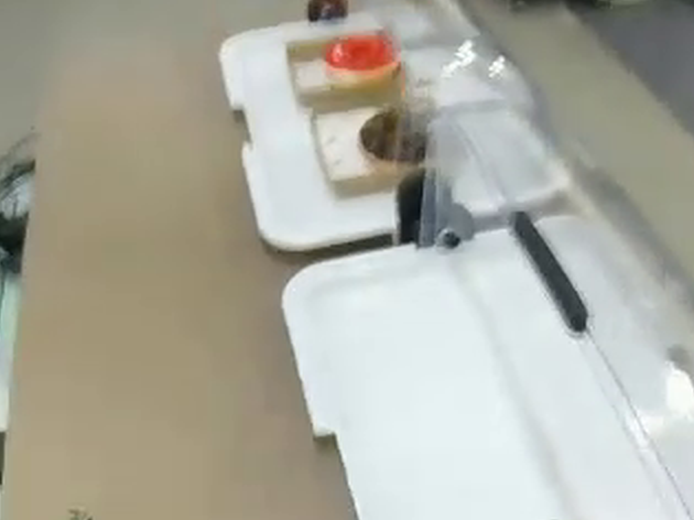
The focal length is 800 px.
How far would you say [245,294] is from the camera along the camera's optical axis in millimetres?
736

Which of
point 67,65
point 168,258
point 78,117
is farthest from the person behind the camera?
point 67,65

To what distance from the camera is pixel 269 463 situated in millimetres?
600

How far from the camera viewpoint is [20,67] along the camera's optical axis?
2992 mm

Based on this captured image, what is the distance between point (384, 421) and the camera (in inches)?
24.10

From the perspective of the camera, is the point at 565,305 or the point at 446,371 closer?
the point at 565,305

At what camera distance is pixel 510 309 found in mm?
687

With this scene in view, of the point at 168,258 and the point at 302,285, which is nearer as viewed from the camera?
the point at 302,285

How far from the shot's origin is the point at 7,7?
3488mm

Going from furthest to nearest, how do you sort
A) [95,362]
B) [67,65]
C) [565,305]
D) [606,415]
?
[67,65]
[95,362]
[606,415]
[565,305]

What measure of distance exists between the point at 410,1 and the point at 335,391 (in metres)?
0.391

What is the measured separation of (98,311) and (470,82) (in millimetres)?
399

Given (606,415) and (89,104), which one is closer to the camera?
(606,415)

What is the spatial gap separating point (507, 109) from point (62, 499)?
1.529 ft

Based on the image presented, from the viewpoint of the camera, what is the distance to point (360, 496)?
1.833ft

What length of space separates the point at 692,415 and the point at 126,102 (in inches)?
33.02

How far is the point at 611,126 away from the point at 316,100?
177.6 cm

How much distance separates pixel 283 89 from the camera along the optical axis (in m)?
0.974

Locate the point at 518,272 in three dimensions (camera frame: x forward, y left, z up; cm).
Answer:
(71.7, -15.6, -1.0)

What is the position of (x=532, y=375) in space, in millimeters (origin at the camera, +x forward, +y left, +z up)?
(633, -151, -92)

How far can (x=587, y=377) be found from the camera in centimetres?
62.9

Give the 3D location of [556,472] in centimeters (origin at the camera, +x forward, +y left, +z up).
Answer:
(56.5, -15.7, -15.4)

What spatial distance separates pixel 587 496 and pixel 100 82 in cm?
84.8
